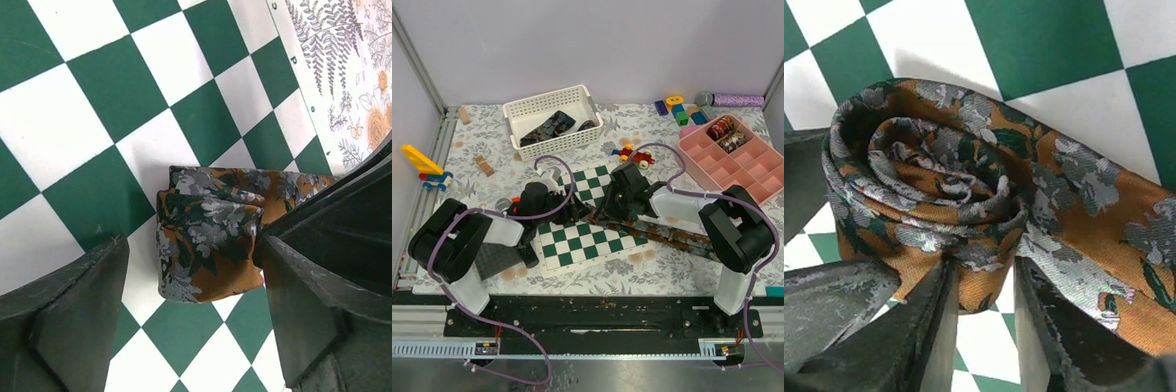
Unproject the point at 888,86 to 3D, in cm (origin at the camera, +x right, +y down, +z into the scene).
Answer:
(-2.7, -3.2, 15.2)

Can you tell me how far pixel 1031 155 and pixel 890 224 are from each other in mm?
42

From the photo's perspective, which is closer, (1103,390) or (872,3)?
(1103,390)

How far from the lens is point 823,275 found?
0.131 m

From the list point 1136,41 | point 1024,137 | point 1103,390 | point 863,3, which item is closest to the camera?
point 1103,390

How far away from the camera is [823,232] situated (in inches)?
9.68

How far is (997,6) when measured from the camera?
0.131m

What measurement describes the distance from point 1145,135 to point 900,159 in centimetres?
6.6

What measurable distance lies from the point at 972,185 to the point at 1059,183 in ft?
0.077

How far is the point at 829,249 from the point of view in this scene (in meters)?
0.251

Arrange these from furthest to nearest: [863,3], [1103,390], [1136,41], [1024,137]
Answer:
1. [863,3]
2. [1024,137]
3. [1136,41]
4. [1103,390]

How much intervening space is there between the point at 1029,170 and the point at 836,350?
0.076 metres

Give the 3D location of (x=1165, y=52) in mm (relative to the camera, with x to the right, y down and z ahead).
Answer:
(40, -31, 111)

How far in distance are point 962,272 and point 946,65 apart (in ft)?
0.196

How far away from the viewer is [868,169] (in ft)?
0.453

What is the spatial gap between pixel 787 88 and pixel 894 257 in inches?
4.13

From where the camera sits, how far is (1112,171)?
128 millimetres

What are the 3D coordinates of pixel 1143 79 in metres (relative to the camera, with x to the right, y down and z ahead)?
(0.037, -0.027, 0.117)

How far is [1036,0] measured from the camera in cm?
12.4

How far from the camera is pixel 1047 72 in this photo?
132 mm

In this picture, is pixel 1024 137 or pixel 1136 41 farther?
pixel 1024 137

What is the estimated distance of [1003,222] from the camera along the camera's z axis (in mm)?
136

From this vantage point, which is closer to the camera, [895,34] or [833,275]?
[833,275]
